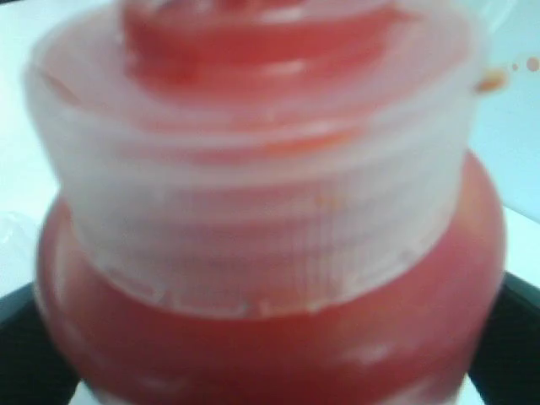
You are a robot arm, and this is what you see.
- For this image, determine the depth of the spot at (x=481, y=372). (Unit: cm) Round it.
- Somewhere near 10 cm.
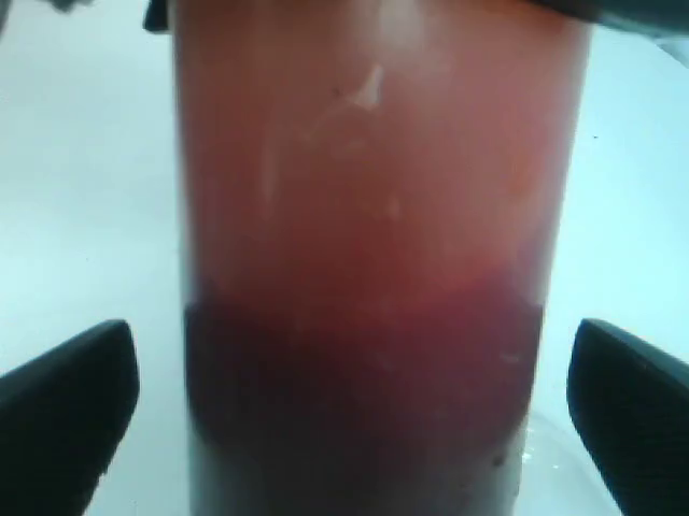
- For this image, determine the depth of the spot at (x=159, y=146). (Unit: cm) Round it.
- Somewhere near 43 cm.
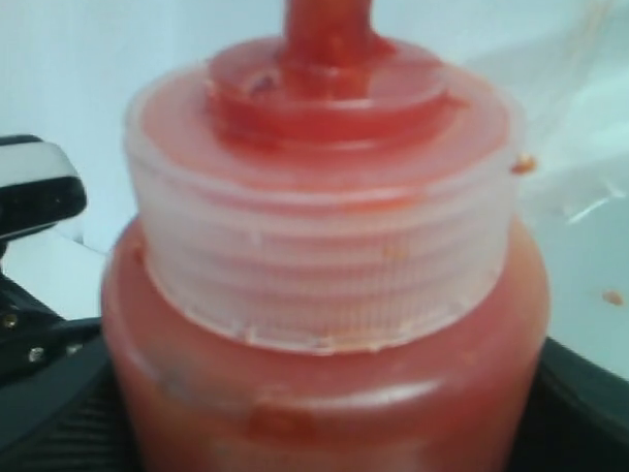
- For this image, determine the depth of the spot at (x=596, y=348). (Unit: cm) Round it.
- Somewhere near 27 cm.
